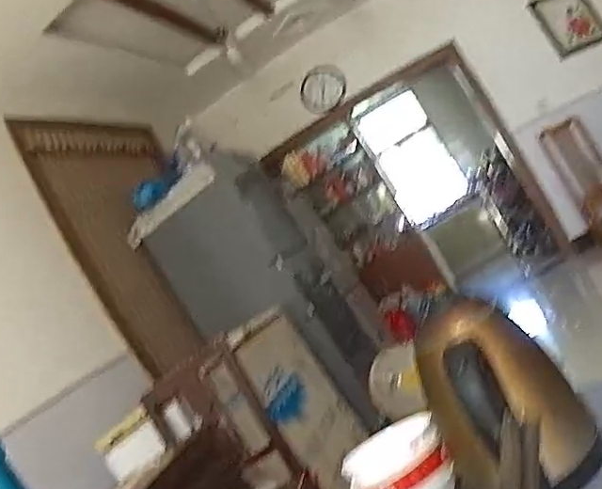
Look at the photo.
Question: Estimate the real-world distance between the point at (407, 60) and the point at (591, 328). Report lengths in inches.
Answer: 110.6 in

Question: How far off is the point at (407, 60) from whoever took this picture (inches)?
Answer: 179.4 in

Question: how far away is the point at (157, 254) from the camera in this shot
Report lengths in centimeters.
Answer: 327.0 cm

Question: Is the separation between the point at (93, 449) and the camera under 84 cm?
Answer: no

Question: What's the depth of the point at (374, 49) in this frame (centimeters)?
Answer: 461.2 cm

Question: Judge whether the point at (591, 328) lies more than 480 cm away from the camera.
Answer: no

